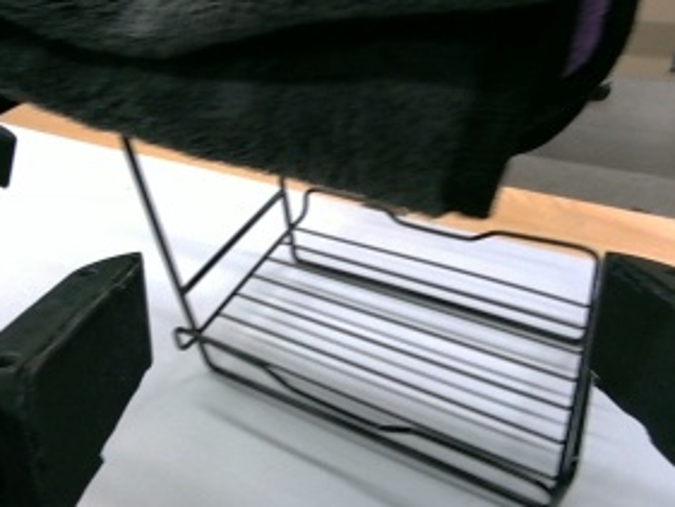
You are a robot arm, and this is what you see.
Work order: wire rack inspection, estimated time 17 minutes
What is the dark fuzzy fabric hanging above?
A black wire rack

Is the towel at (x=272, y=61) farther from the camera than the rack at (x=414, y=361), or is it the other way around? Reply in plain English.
Ranking the towel at (x=272, y=61) and the rack at (x=414, y=361) by depth, the farther comes out as the rack.

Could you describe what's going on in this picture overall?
A black wire rack sits on a white surface, with a dark, fuzzy piece of fabric covering the top of the view. Black gripper fingers reach in from the left and right sides. A grey area is visible in the background.

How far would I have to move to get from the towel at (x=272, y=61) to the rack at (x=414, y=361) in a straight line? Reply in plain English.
In the real scene, the towel at (x=272, y=61) and the rack at (x=414, y=361) are separated by 236 mm, point to point.

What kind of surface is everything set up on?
It is a white surface with a light wood-coloured strip along its far side.

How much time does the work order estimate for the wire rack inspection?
17 minutes

